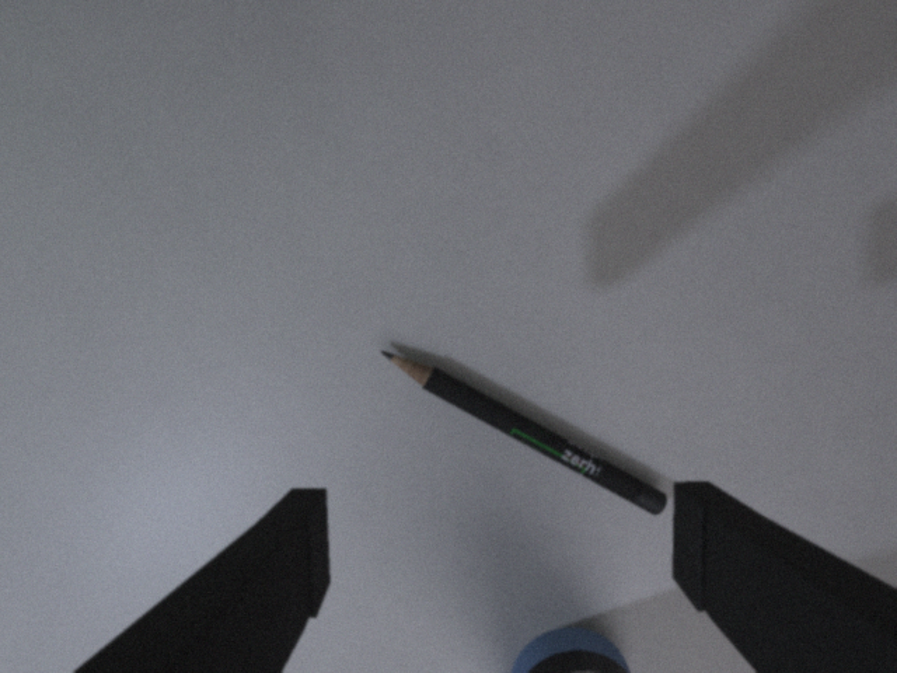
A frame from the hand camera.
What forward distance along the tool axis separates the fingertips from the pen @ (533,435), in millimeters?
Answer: 96 millimeters
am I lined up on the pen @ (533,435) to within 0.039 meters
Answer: yep
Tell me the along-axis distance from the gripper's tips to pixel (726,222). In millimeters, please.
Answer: 104 millimeters
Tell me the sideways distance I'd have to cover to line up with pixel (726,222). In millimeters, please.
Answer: 97 millimeters to the right
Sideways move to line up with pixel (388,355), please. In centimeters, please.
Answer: 3.6 centimeters to the left
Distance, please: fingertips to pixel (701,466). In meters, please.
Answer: 0.141 meters
